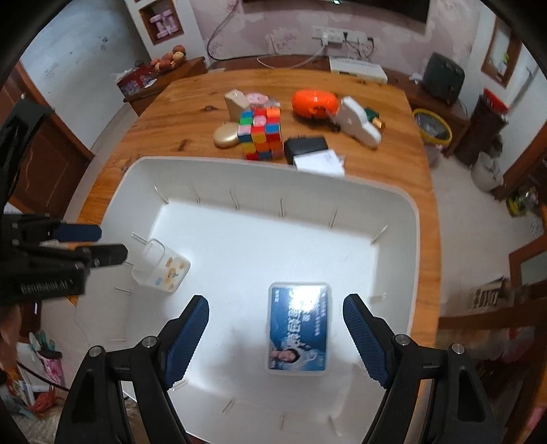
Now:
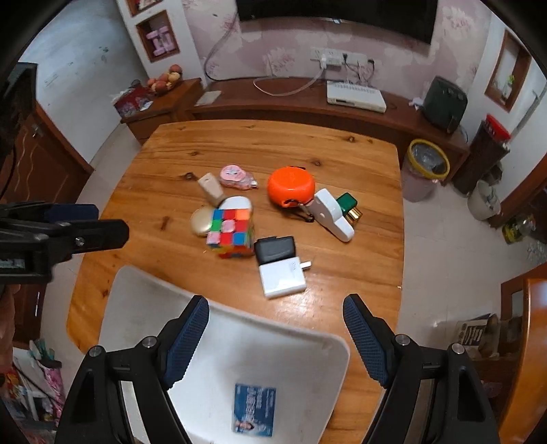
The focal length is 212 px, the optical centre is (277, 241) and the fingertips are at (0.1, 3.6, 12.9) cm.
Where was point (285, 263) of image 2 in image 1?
[319, 155]
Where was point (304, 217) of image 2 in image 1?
[330, 127]
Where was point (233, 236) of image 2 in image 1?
[265, 128]
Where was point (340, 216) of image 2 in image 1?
[366, 121]
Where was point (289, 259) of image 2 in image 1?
[323, 151]
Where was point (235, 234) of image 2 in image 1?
[267, 126]
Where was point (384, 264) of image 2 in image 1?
[412, 171]
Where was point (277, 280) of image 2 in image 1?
[314, 168]
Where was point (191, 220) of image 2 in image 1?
[214, 134]
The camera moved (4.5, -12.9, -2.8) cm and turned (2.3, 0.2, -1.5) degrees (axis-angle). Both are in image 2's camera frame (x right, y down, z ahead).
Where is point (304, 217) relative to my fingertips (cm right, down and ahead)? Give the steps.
Match in image 1: (330, 127)
Lens distortion: too large to triangulate
Estimated depth ~ 32.8 cm
Right of the camera = (x - centre x) * depth / focal length = (304 - 277) * 32.8 / 212 = 4.2 cm
Down from the camera = (y - centre y) * depth / focal length = (217 - 241) * 32.8 / 212 = -3.7 cm
From the fingertips = (right, down, depth) - fingertips = (4.2, -3.7, 32.8) - (0.1, 3.6, 12.9) = (4.1, -7.3, 19.9) cm
Is that point where the fingertips would close? no
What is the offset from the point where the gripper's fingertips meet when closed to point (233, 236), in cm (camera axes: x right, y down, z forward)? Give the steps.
Match in image 1: (265, 128)
Lens distortion: too large to triangulate
Estimated depth ~ 27.3 cm
Right of the camera = (x - centre x) * depth / focal length = (233 - 277) * 27.3 / 212 = -5.7 cm
Down from the camera = (y - centre y) * depth / focal length = (236 - 241) * 27.3 / 212 = -0.6 cm
From the fingertips = (right, down, depth) - fingertips = (-5.7, -0.6, 27.3) - (0.1, 3.6, 12.9) = (-5.8, -4.2, 14.4) cm
Is that point where the fingertips would close? no
